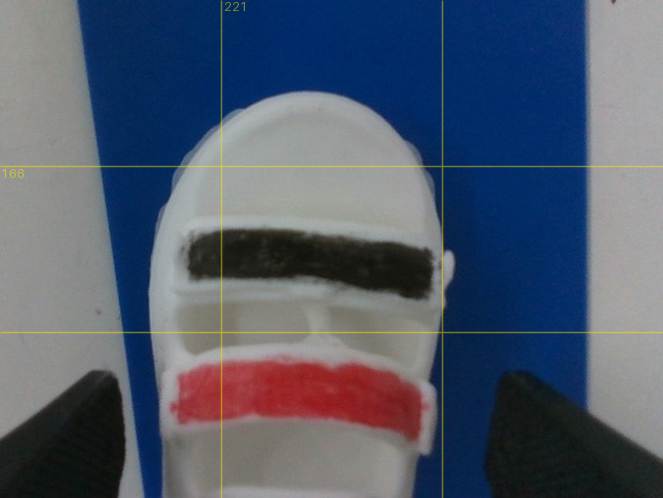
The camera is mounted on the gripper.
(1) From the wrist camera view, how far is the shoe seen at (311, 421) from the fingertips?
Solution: 1.7 centimetres
